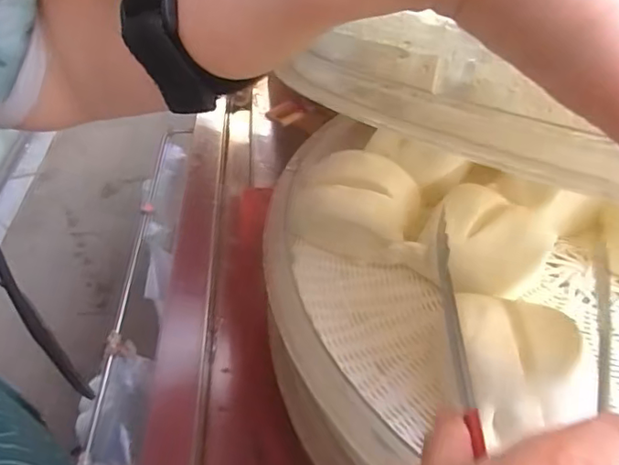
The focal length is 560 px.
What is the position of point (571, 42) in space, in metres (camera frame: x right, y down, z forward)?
(0.053, -0.040, 0.118)

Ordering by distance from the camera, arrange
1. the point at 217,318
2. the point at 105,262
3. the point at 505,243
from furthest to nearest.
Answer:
1. the point at 105,262
2. the point at 217,318
3. the point at 505,243

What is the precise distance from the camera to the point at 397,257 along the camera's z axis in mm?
484

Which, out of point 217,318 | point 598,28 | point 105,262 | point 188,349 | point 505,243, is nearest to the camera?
point 598,28

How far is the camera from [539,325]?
398 mm

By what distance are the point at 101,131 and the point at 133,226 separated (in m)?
0.639

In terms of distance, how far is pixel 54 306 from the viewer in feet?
5.009

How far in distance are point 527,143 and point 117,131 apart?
2117mm

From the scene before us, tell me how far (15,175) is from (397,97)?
2.072 m

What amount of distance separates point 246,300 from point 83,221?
126.5 centimetres

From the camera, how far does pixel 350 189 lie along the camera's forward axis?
47.4 centimetres

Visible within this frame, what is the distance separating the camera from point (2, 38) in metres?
0.195

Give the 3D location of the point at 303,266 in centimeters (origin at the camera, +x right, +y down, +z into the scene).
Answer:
(-0.8, 2.8, 50.4)

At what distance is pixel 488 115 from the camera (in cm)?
22.7

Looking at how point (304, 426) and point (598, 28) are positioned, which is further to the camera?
point (304, 426)

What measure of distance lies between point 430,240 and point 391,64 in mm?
227

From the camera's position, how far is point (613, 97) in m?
0.126

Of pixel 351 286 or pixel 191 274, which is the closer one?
pixel 351 286

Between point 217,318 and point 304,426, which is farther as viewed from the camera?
point 217,318

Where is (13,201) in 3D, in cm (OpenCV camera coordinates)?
(-107.1, -10.6, 188.9)

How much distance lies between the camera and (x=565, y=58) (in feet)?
0.401

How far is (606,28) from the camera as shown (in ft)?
0.376
